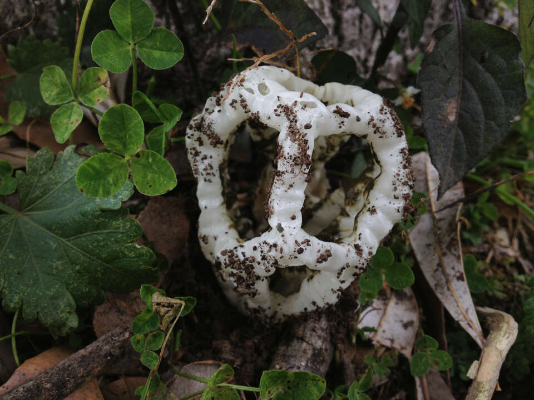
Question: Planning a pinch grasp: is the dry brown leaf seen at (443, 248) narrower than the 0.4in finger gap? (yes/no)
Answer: No

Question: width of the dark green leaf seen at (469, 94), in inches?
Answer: 1.9in

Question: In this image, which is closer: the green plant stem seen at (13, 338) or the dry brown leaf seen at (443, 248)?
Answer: The green plant stem

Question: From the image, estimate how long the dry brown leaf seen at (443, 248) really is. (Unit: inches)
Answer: 4.4in

